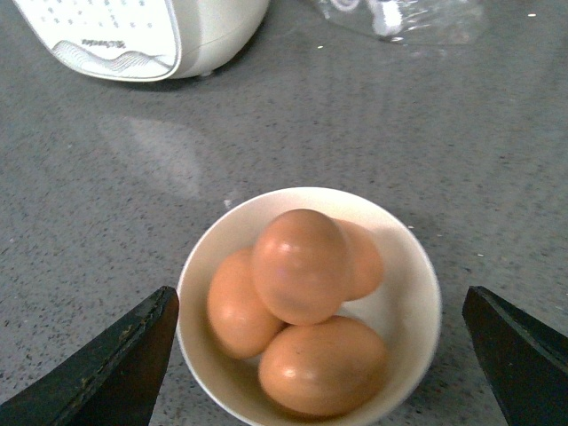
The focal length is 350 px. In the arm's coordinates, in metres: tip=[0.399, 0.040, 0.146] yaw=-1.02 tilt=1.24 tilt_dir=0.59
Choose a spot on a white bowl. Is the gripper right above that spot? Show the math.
White bowl: at (425, 288)
Going straight down, the gripper lands at: (318, 361)
Offset right in the image ≈ 0.049 m
Offset up in the image ≈ 0.030 m
Image right, in the arm's axes = (cos(yaw), sin(yaw)) = (cos(-1.02), sin(-1.02)) = (0.523, -0.852)
Image up, in the arm's axes = (-sin(yaw), cos(yaw)) = (0.852, 0.523)
Move = offset right * image right + offset up * image up = 0.049 * (0.523, -0.852) + 0.030 * (0.852, 0.523) = (0.051, -0.026) m
Target = tip + move = (0.399, 0.040) + (0.051, -0.026) = (0.450, 0.014) m
Length of the move = sqrt(0.051^2 + (-0.026)^2) = 0.057 m
Lined up (within 0.02 m)? 0.057 >= 0.02, so no
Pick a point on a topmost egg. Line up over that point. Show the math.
Topmost egg: at (300, 265)
Going straight down, the gripper lands at: (318, 361)
Offset right in the image ≈ -0.005 m
Offset up in the image ≈ 0.023 m
Image right, in the arm's axes = (cos(yaw), sin(yaw)) = (cos(-1.02), sin(-1.02)) = (0.523, -0.852)
Image up, in the arm's axes = (-sin(yaw), cos(yaw)) = (0.852, 0.523)
Move = offset right * image right + offset up * image up = -0.005 * (0.523, -0.852) + 0.023 * (0.852, 0.523) = (0.017, 0.016) m
Target = tip + move = (0.399, 0.040) + (0.017, 0.016) = (0.416, 0.056) m
Length of the move = sqrt(0.017^2 + 0.016^2) = 0.023 m
Lined up before moving (within 0.02 m)? 0.023 >= 0.02, so no
